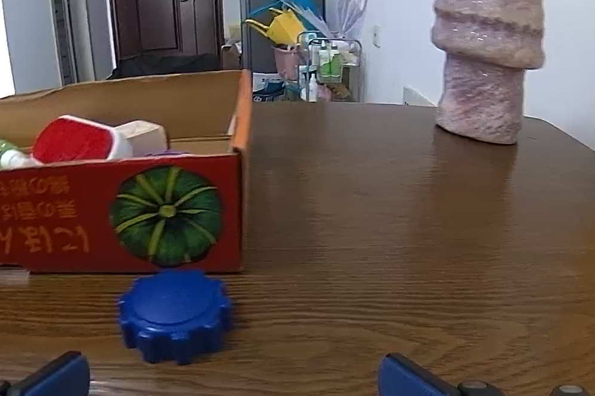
- Which way, left or right in the image, would the blue knob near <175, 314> be shoved if the vase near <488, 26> were pushed straight into it?
= left
- On a crowded shelf, which would be easier to squeeze into a gap, the blue knob or the vase?
= the blue knob
- From the camera's view, to catch the vase before it topples sideways into the blue knob, put the support on its right or left side?
= left
- Measuring distance in pixels from the image's bottom edge, which of the blue knob or the vase is closer?
= the blue knob
- If the orange-edged box near <145, 215> were pushed sideways toward the image's middle, would it go right or left?
= right
- If the vase were laid flat and centered on top of the blue knob, would it overhang the edges?
= yes
